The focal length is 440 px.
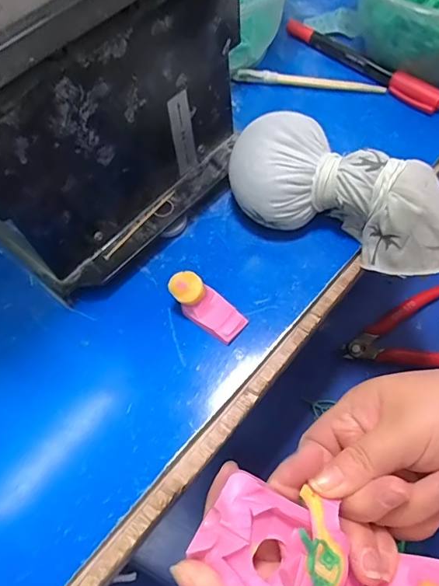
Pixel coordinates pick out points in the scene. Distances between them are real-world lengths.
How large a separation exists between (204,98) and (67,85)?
0.305 ft

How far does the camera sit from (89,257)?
0.26 m

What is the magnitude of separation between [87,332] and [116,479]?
0.09m

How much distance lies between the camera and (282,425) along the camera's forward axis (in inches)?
13.95

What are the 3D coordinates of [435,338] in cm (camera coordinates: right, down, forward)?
(19.8, 4.3, 38.2)

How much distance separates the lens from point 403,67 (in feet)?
1.08

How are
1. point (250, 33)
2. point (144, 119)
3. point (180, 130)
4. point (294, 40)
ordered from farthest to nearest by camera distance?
point (294, 40), point (250, 33), point (180, 130), point (144, 119)

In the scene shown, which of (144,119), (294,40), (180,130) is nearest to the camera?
(144,119)

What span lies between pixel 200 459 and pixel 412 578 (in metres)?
0.11

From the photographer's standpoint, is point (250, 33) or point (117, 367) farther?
point (250, 33)

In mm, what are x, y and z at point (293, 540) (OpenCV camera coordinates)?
(33, 112, 182)

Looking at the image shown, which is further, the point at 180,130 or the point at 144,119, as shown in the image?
the point at 180,130

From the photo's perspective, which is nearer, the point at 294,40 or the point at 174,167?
the point at 174,167

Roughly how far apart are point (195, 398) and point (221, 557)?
3.14 inches

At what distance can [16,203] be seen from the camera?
203 mm

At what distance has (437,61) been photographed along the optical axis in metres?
0.32

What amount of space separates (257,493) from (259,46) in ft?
1.06

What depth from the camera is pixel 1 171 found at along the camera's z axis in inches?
7.43

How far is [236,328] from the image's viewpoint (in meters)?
0.24

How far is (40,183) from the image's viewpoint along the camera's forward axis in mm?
209

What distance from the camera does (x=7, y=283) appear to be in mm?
277

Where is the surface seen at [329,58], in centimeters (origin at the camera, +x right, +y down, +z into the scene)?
(8.6, -17.7, 35.5)

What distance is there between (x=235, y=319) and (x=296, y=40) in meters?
0.25
